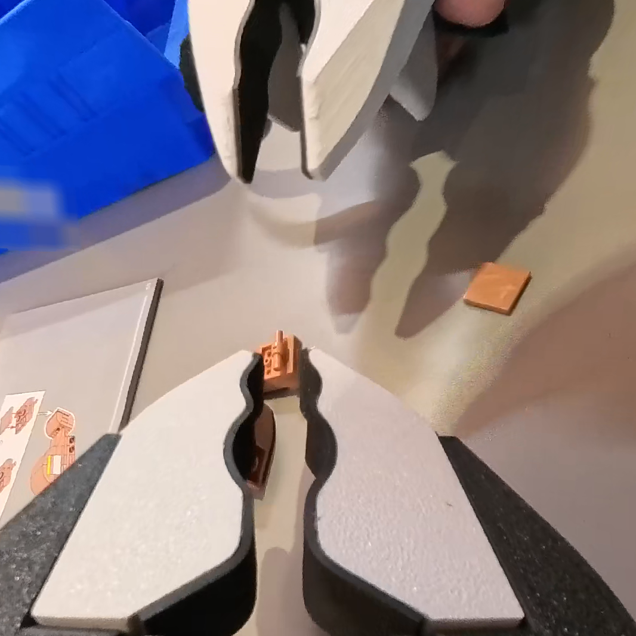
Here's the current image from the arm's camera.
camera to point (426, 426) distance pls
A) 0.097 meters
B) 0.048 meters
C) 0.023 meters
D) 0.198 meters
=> A
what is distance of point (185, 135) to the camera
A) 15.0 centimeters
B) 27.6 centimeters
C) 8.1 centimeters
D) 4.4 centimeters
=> B
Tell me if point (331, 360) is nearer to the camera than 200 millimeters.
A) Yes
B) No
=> A
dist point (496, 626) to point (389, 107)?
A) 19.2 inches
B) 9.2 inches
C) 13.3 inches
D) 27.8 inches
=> B
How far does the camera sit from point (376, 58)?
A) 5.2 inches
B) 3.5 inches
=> A
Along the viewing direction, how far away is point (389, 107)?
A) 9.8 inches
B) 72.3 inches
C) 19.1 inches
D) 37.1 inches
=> A
